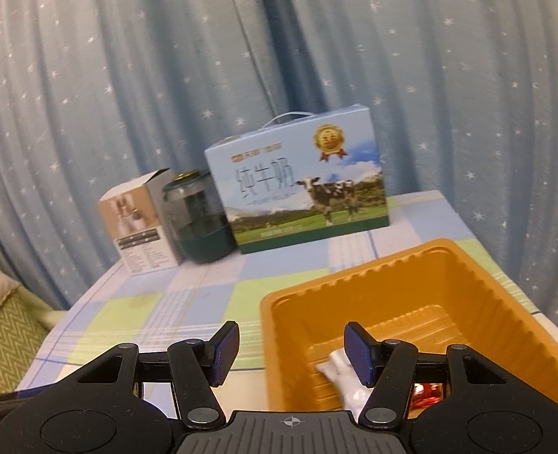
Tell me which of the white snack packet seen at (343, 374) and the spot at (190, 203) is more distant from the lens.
The spot at (190, 203) is further.
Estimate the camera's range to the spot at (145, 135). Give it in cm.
Estimated at 72.5cm.
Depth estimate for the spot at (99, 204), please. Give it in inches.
22.0in from the camera.
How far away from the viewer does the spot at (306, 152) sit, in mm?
About 475mm.
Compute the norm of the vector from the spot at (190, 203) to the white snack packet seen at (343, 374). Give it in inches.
16.1in or so.
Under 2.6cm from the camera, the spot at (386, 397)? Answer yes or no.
no
